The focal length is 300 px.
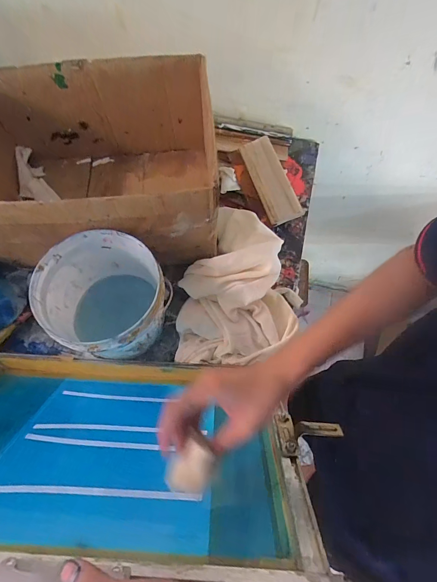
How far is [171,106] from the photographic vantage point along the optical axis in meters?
0.741

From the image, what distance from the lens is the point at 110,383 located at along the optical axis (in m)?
0.601

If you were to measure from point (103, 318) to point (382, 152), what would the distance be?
0.941 metres

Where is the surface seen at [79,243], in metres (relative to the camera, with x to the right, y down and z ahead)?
(-0.260, -0.090, 0.570)

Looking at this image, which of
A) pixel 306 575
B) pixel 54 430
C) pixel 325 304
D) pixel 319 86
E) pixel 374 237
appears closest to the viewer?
pixel 306 575

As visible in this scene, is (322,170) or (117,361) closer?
(117,361)

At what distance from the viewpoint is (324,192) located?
1094 millimetres

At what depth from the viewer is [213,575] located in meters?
0.278

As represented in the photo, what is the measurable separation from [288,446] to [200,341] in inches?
11.32

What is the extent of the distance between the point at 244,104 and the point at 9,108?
0.593 m

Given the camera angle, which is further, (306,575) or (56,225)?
(56,225)

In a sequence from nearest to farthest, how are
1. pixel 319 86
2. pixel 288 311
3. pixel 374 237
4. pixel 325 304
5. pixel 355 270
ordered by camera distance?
pixel 288 311, pixel 319 86, pixel 374 237, pixel 355 270, pixel 325 304

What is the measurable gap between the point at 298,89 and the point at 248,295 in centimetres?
56.9

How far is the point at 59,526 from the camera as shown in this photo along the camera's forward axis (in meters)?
0.335

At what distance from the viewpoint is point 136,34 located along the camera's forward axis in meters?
0.930

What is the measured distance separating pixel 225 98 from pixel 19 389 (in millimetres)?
876

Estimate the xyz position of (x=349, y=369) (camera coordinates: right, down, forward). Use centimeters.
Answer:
(21.4, 12.8, 50.0)

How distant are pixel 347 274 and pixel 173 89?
1179 mm

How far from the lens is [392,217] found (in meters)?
1.126

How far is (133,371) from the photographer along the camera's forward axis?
620mm

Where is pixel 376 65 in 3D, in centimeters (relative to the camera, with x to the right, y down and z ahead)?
(36.2, -51.8, 70.1)

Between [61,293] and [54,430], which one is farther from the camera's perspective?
[61,293]

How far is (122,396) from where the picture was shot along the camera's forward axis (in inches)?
22.15
